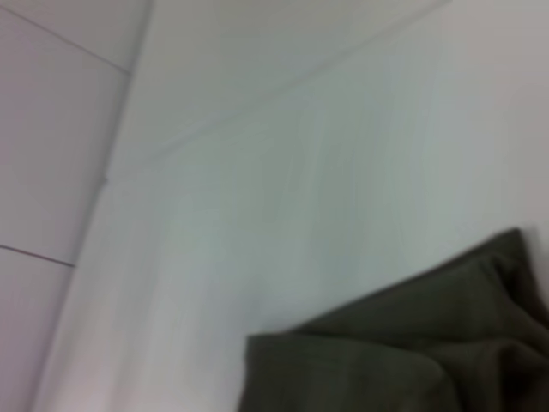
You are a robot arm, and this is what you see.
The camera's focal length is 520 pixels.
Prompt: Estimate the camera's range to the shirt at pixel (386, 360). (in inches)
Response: Roughly 12.5 in from the viewpoint.

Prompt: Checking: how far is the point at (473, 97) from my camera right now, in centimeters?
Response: About 35.3 cm.

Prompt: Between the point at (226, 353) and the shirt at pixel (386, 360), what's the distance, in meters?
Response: About 0.188 m apart.

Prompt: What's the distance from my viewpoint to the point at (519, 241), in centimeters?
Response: Close to 28.7 cm.

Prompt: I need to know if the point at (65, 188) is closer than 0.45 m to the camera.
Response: No

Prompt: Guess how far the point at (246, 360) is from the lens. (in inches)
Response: About 17.1 in.

